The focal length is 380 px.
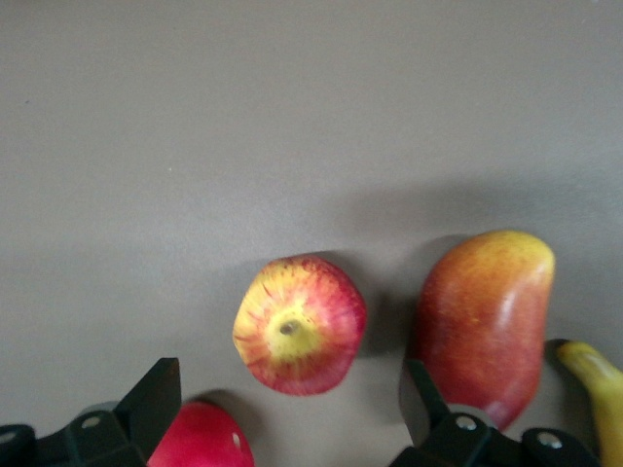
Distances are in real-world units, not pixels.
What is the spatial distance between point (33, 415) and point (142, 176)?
7.70 inches

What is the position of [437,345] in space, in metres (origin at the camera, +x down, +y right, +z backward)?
(0.053, 0.060, -0.185)

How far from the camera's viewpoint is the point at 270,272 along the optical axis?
7.44 inches

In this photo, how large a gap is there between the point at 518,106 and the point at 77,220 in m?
0.300

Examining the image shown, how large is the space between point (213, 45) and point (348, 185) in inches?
5.11

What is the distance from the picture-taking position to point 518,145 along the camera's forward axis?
8.78 inches

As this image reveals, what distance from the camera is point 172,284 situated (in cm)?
25.7

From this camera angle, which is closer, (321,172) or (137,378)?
(321,172)

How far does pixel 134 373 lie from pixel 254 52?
0.767ft

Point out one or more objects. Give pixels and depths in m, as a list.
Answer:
- mango-like fruit [484,322]: 0.177 m

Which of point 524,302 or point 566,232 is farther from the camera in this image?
point 566,232

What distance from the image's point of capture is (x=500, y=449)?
101 millimetres

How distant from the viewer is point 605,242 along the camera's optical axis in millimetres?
218

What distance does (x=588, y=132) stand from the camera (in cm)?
21.8

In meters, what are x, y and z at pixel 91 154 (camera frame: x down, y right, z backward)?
(-0.059, -0.157, -0.263)

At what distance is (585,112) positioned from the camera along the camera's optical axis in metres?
0.218

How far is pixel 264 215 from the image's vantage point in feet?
0.809

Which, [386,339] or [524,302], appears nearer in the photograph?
[524,302]
